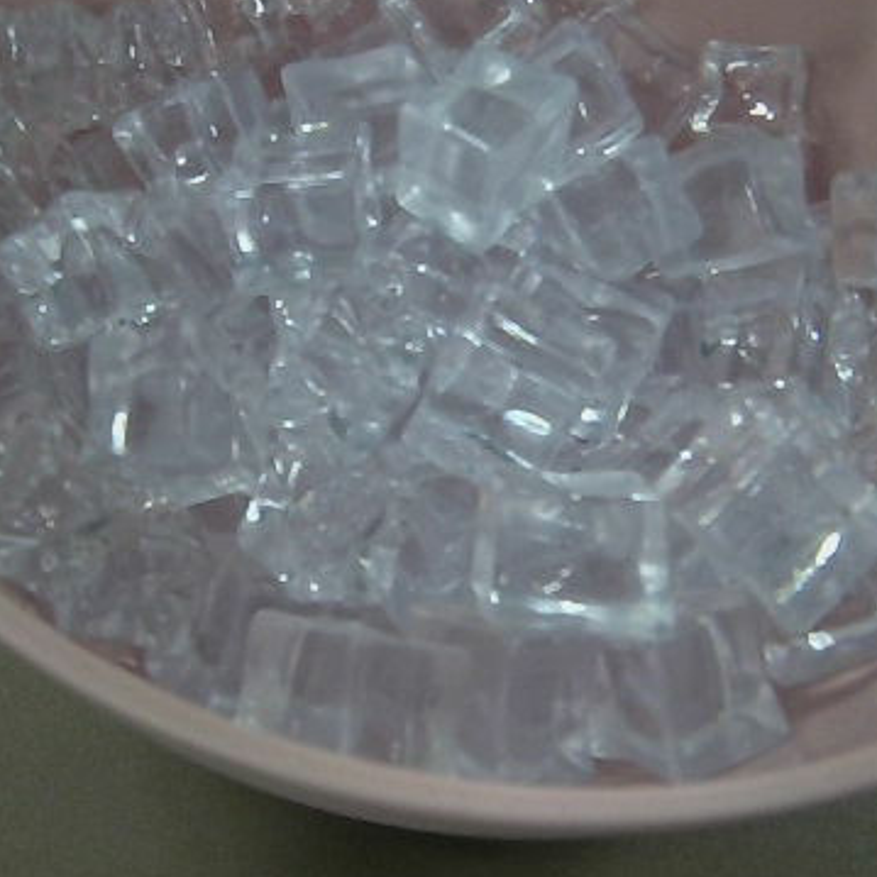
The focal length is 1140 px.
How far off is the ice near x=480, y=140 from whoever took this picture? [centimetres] 19.3 cm.
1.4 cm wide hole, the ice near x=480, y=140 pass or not No.
